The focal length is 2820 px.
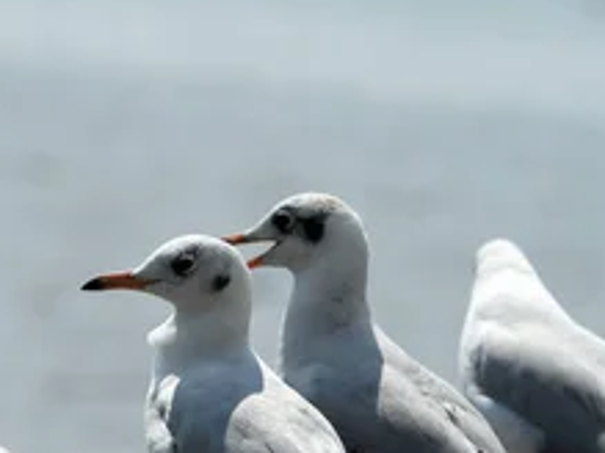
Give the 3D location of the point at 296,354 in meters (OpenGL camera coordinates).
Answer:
(-0.01, -0.30, -6.63)

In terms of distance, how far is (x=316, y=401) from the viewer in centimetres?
646

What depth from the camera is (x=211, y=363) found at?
20.1 feet

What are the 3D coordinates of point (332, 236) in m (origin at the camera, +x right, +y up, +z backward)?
(0.07, -0.02, -6.70)

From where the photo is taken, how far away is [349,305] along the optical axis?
666 cm

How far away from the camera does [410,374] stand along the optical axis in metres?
6.56

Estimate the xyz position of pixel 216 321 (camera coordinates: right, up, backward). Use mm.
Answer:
(-186, -207, -6148)

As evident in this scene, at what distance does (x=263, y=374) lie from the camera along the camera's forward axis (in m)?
6.14

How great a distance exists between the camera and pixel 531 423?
23.4ft

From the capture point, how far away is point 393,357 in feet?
21.7

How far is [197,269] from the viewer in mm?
6132

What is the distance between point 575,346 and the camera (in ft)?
24.0
